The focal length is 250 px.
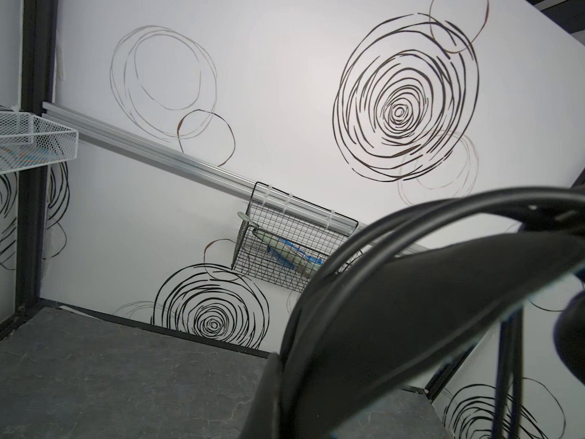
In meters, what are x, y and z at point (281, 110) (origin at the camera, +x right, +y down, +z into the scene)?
(-0.023, -0.216, 0.524)

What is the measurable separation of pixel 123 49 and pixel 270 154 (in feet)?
1.08

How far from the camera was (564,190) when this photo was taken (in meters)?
0.07

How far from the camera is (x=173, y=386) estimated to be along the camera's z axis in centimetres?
51.8

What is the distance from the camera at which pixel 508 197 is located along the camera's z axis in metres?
0.07

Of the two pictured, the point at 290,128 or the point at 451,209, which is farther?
the point at 290,128

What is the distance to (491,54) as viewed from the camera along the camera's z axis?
527mm

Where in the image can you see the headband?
[433,304]

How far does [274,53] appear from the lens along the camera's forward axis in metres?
0.49

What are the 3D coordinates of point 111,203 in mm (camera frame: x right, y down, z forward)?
(-422, -33, 563)

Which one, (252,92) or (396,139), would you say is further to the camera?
(396,139)

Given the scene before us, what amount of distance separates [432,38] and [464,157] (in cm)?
25.9

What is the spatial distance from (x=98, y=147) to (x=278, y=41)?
1.414 ft

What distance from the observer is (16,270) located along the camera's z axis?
530 millimetres

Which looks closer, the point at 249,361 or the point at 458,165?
the point at 458,165

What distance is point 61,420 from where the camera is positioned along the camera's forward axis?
1.312ft

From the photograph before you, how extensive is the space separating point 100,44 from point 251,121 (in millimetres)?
302

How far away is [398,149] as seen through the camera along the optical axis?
575 mm
